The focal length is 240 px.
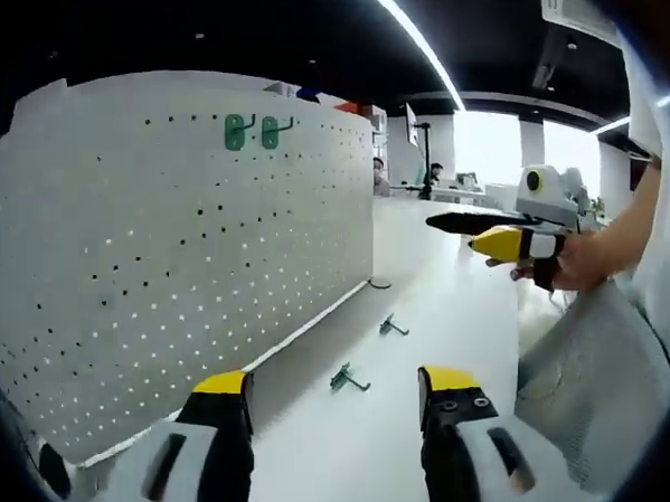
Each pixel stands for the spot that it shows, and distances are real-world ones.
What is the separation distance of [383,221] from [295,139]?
2.921 feet

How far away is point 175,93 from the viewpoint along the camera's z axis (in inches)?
6.13

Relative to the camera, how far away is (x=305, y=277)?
37.4 centimetres

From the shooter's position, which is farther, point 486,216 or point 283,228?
point 283,228

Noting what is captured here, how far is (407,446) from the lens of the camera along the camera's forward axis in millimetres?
178

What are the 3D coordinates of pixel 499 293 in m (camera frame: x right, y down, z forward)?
(0.385, 0.094, 0.450)

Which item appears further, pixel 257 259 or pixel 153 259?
pixel 257 259

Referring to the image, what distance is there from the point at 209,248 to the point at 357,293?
1.129ft

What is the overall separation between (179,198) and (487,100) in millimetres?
5828

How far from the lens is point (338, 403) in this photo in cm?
24.7

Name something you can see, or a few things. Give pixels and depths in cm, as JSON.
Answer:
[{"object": "white pegboard", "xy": [196, 246], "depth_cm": 22.0}, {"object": "white counter", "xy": [442, 324], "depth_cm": 37.7}, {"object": "small green hook", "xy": [347, 379], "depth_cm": 28.5}]

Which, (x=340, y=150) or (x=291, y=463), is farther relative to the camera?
(x=340, y=150)

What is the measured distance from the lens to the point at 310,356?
33.3 centimetres

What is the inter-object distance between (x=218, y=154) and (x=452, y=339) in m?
0.423

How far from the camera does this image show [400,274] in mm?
586

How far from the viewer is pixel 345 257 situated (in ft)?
1.503

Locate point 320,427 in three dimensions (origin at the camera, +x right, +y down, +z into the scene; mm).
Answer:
(-16, 200, 214)

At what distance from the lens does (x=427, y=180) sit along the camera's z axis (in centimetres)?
212.1
